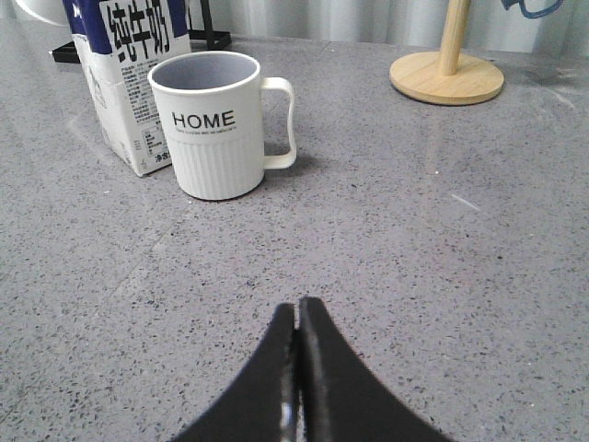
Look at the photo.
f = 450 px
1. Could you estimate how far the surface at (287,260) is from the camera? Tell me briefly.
The camera is 30.4 centimetres from the surface at (287,260).
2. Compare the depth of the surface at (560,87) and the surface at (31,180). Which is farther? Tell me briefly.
The surface at (560,87), by depth.
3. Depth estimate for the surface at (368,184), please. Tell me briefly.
The depth is 37.1 centimetres.
